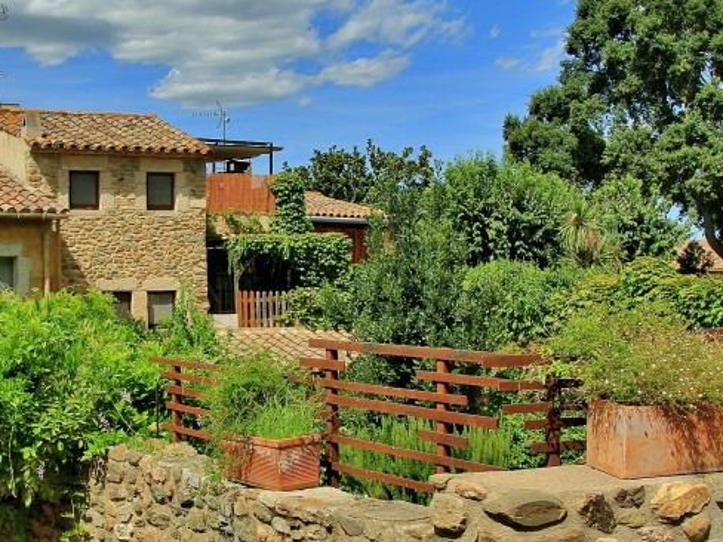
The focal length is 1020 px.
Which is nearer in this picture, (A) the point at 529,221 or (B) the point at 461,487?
(B) the point at 461,487

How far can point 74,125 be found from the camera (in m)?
23.9

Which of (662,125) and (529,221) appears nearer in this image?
(529,221)

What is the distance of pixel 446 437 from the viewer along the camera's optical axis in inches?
236

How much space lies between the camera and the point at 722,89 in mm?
31415

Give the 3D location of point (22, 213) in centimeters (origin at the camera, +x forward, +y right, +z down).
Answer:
(2073, -705, -119)

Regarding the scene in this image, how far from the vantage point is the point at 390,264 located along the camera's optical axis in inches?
351

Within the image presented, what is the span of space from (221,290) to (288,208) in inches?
145

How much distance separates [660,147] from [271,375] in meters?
26.7

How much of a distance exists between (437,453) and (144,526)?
9.00 feet

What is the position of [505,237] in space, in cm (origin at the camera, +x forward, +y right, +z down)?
(2468, 341, -78)

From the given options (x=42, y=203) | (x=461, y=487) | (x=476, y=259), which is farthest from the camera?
(x=476, y=259)

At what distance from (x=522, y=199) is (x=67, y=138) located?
35.7ft

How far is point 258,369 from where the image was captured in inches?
286

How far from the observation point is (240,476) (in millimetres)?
6661

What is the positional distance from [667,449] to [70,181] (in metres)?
19.6

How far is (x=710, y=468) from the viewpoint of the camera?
5.65m

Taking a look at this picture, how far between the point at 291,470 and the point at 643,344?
2281mm

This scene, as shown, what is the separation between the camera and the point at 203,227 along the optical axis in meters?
24.8

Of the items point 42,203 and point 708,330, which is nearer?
point 708,330

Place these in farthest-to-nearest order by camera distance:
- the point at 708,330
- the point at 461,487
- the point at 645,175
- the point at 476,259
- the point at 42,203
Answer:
the point at 645,175
the point at 476,259
the point at 42,203
the point at 708,330
the point at 461,487

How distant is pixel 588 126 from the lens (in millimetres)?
33274

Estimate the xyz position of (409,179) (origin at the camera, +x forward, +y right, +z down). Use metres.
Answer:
(37.88, 1.73, -3.34)
